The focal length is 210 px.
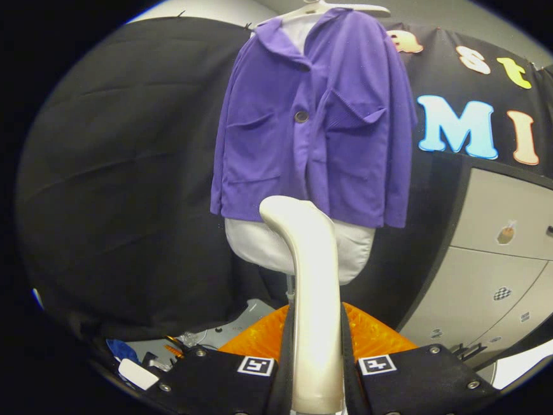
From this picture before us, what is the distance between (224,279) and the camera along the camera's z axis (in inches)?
43.74

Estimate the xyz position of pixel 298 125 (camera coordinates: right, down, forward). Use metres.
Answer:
(0.030, -0.148, 0.302)

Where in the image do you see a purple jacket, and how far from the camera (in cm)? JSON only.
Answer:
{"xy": [315, 119], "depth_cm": 28.0}

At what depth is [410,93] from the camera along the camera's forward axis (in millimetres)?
265

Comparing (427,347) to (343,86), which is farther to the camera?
(343,86)

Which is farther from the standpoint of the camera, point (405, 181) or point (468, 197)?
point (405, 181)

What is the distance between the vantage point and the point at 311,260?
12.7 cm

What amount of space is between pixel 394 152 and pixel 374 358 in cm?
31.1

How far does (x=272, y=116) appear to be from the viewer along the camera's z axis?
35.2 centimetres

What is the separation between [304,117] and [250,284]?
4.015 feet

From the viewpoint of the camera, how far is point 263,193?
0.379 meters

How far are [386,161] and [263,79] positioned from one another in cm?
30.0

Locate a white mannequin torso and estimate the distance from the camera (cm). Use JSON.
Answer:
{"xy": [347, 250], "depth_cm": 31.5}

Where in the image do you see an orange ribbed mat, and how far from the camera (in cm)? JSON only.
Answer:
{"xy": [376, 333], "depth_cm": 8.2}

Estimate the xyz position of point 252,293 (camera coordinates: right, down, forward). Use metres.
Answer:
(-0.180, 0.654, 1.288)

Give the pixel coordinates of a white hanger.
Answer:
[328, 6]

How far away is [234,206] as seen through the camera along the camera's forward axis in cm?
42.1

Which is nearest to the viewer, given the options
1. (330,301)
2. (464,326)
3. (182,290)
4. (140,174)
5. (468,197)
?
(330,301)

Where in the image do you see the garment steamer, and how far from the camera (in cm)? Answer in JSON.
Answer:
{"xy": [313, 285], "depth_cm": 11.5}

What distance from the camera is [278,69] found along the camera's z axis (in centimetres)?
31.7

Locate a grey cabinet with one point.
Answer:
[513, 259]

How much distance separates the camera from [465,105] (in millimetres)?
472

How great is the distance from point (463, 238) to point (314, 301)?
0.280m
